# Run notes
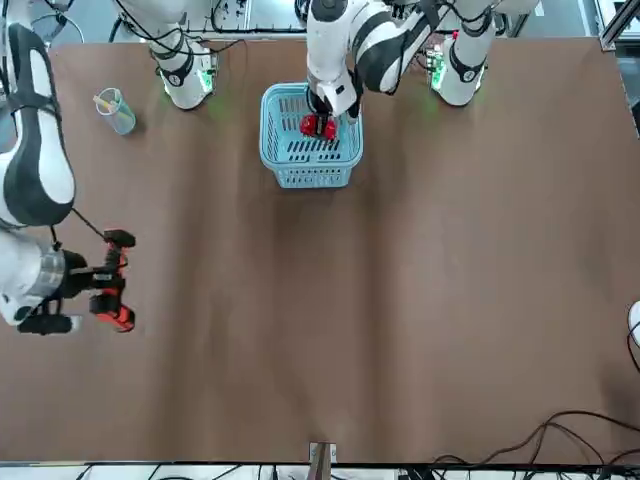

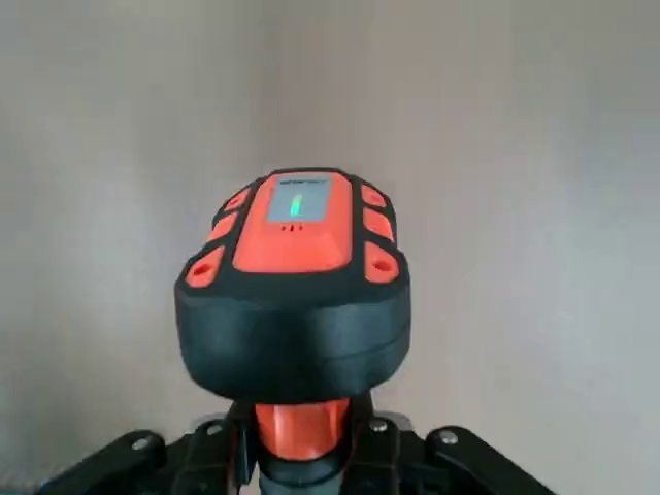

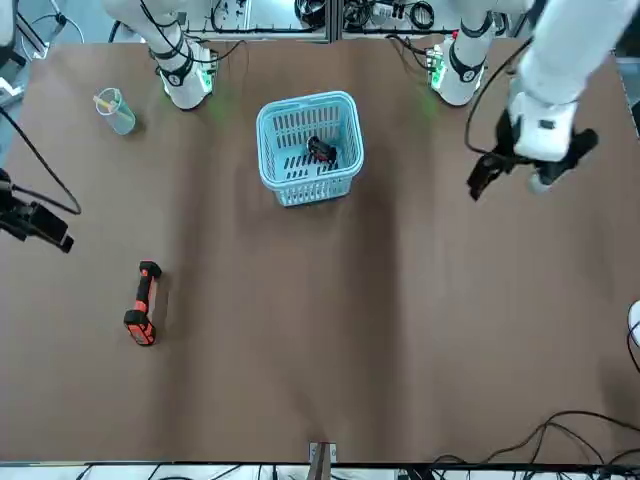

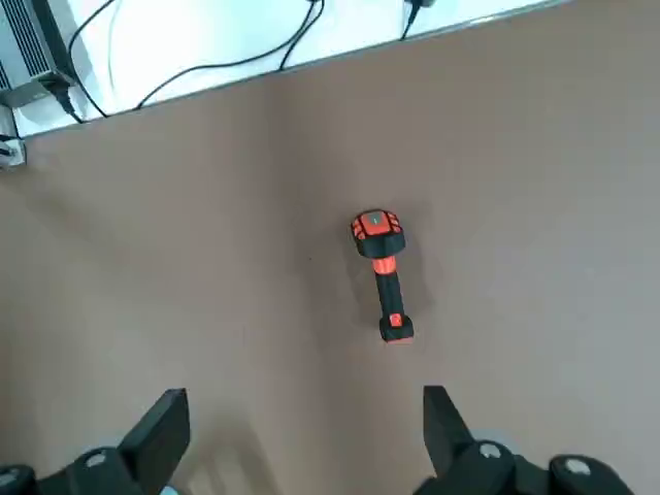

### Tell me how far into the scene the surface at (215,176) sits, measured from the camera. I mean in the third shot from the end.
0.388 meters

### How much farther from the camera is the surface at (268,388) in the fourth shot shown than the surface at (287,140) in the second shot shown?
0.279 meters

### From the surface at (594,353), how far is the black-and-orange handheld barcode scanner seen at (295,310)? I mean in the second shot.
0.402 meters

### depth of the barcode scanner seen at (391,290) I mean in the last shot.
0.568 meters

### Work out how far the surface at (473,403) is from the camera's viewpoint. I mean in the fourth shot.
0.637 meters

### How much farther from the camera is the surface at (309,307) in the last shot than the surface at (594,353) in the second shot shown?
0.256 meters

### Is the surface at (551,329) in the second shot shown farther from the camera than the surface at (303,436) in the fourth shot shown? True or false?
false

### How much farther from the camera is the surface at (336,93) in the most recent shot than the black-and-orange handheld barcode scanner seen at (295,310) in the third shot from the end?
0.530 meters

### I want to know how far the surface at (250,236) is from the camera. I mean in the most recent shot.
0.639 meters

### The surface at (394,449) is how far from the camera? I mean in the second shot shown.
0.099 meters

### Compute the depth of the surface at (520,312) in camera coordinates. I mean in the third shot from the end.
0.383 meters

